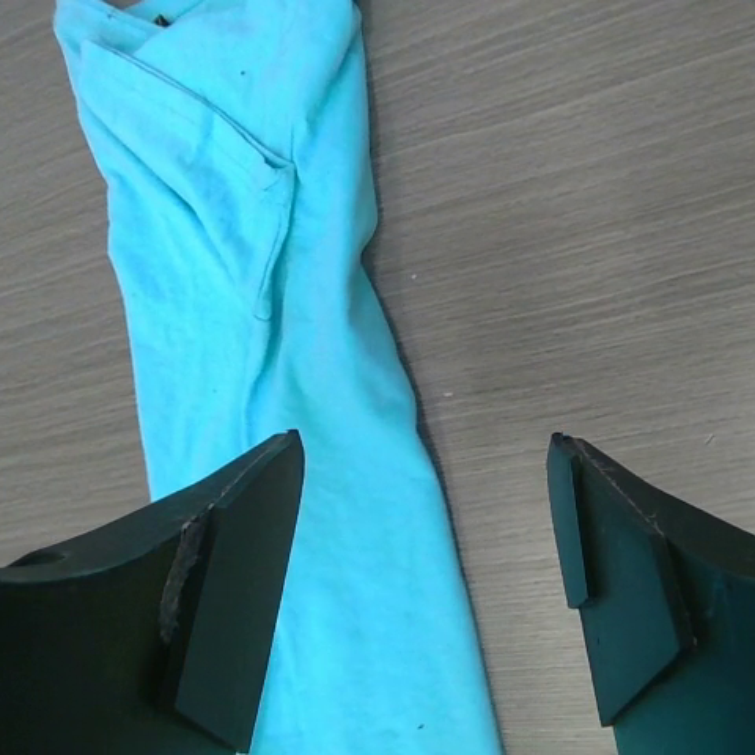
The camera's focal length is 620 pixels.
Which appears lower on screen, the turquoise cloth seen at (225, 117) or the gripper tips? The gripper tips are lower in the photo.
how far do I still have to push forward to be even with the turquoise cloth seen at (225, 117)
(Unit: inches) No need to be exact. The fingertips would draw level with the turquoise cloth seen at (225, 117) after a forward move of 9 inches.
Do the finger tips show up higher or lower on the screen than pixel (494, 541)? The finger tips are higher in the image.
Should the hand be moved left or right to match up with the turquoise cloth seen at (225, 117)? To center on the turquoise cloth seen at (225, 117), the arm must translate left.
